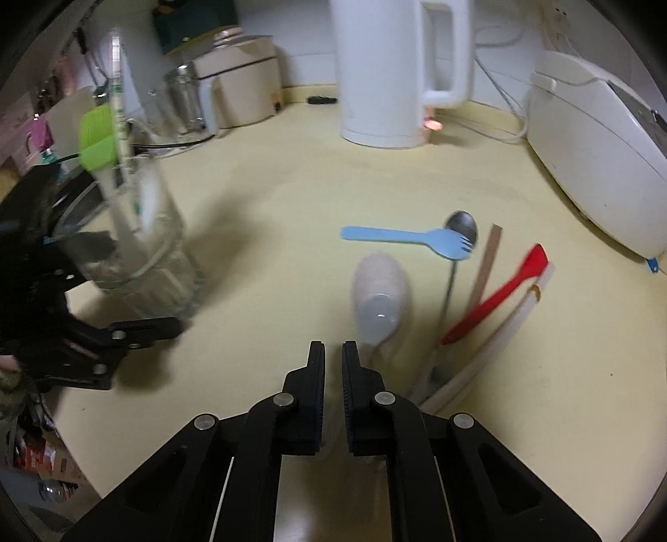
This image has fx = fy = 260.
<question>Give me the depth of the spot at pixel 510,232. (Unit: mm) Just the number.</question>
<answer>193</answer>
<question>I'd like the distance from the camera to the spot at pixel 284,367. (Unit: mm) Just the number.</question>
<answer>144</answer>
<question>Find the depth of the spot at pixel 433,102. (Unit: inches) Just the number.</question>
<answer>9.3</answer>
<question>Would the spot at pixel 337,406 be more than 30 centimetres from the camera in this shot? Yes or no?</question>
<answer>No</answer>
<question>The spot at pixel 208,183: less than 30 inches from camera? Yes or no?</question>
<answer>Yes</answer>
